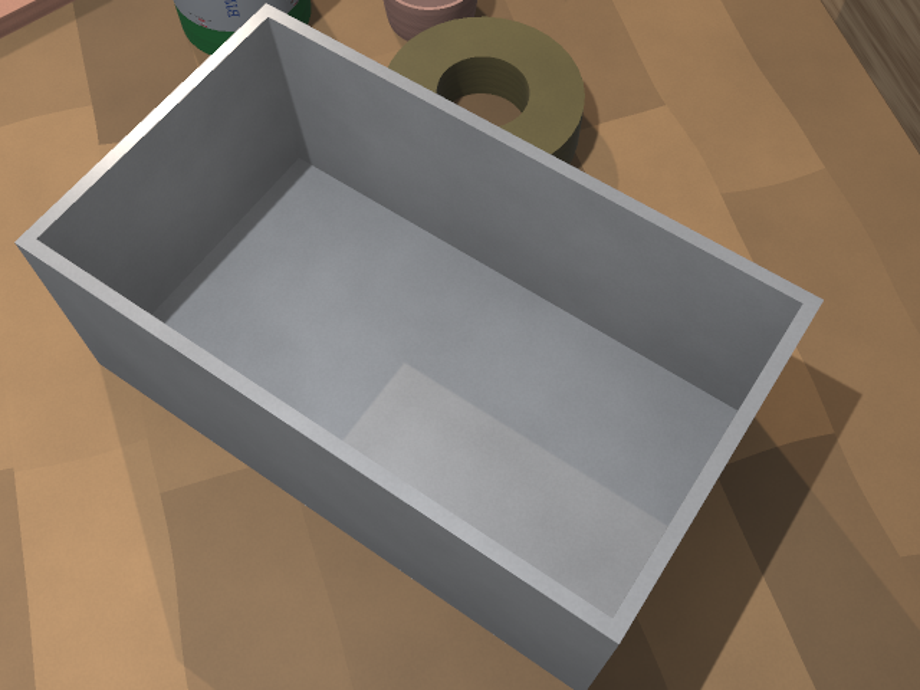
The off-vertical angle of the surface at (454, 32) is 90 deg.
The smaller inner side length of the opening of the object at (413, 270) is 93 millimeters.
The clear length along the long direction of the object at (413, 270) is 170 millimeters.
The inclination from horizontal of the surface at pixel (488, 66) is 90 deg.
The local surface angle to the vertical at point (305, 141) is 0 deg.
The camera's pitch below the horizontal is 63 deg.
